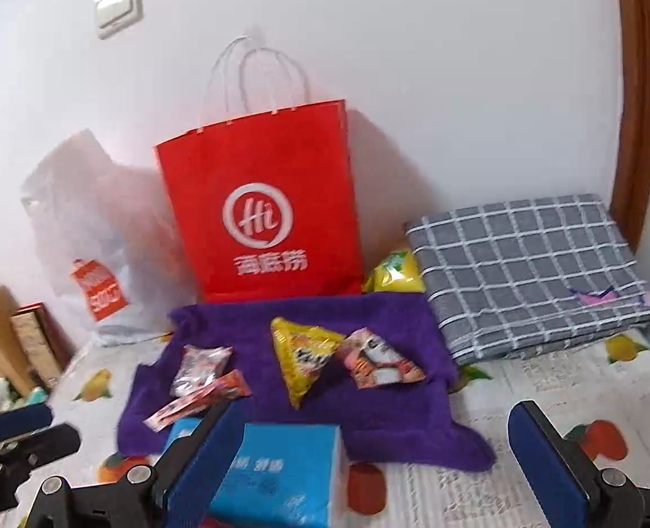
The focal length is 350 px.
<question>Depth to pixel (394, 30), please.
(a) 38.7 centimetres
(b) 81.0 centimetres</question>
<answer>a</answer>
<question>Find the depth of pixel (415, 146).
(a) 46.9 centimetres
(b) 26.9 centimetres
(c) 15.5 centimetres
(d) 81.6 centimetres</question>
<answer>a</answer>
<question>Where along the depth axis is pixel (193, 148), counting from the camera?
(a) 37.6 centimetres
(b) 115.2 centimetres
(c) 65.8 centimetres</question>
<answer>a</answer>
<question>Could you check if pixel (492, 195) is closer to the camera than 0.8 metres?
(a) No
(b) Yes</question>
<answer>b</answer>
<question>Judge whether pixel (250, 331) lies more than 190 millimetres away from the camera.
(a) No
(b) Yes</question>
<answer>b</answer>
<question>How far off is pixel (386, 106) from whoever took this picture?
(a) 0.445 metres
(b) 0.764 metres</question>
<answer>a</answer>
